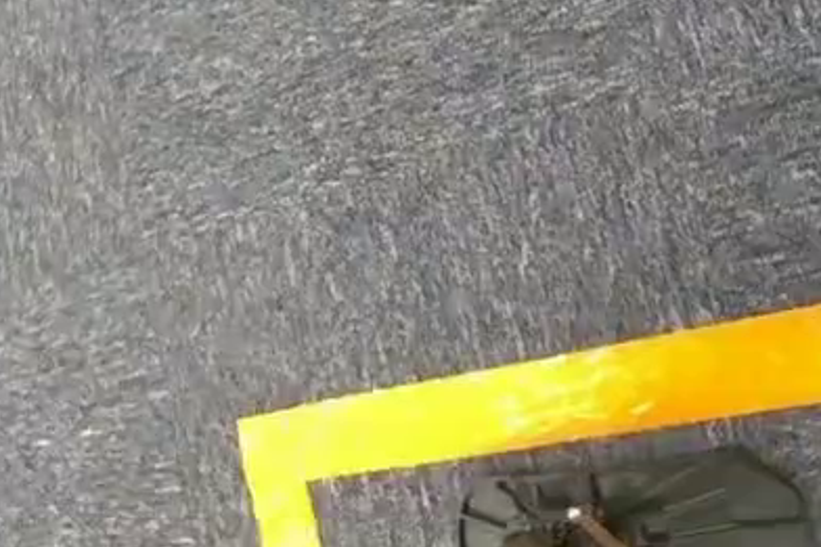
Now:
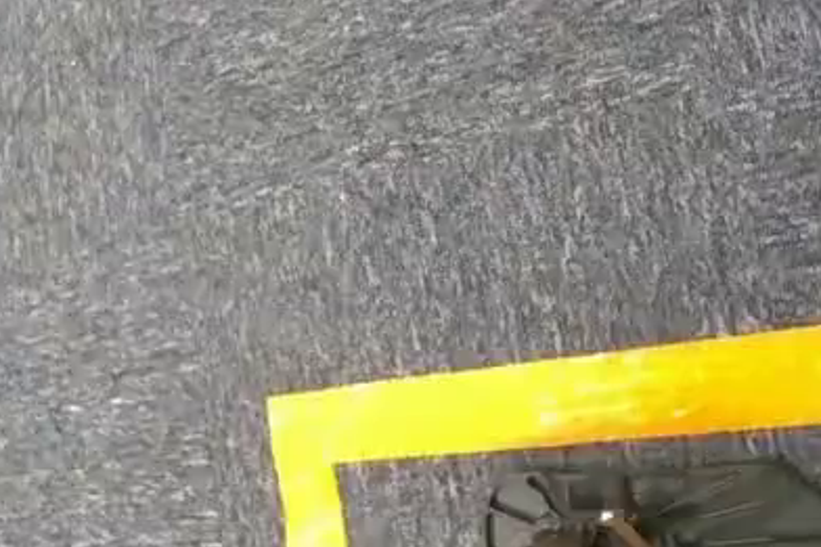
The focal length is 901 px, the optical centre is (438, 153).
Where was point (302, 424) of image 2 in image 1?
[274, 444]
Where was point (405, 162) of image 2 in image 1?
[362, 178]
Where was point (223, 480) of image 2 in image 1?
[197, 506]
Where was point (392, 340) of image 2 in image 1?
[359, 355]
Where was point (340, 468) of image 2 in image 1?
[313, 485]
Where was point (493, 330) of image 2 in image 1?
[456, 338]
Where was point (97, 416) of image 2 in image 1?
[67, 449]
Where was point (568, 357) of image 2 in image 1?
[530, 360]
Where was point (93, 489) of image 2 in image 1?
[66, 523]
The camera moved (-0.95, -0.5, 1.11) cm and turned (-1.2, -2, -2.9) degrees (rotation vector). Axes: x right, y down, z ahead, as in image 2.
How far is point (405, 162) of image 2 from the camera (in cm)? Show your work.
In image 1: (362, 178)
Lens distortion: small
Without the rotation = (362, 178) rotated by (1.2, 2, 2.9) degrees = (393, 156)
Parallax in x = 393 - 405 = -12 px
Pixels from centre = 393 - 438 = -45 px
Depth = (focal length × move right - pixels from centre × move ahead) / parallax = (901 × (-0.95) - (-45) × 1.11) / (-12) = (-855.95 - (-49.95)) / (-12) = -806 / (-12) = 67.2 cm
